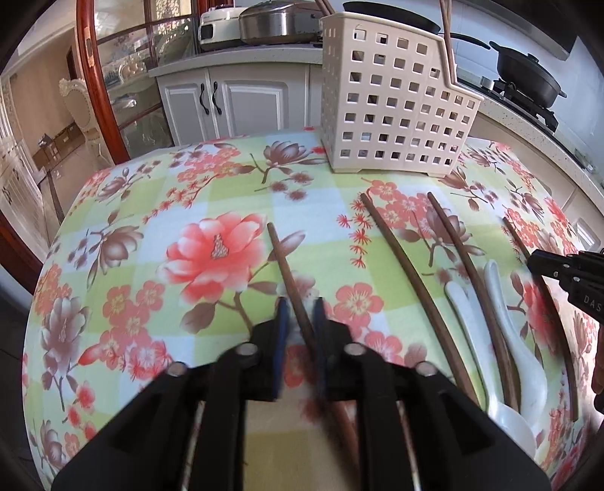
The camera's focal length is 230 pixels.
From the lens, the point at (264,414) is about 9.5 centimeters away.
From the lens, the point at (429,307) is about 12.8 centimeters away.
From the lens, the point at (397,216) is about 17.8 centimeters away.
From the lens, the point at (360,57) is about 12.1 centimeters away.
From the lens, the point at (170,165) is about 22.6 centimeters away.
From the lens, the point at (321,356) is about 7.9 centimeters away.
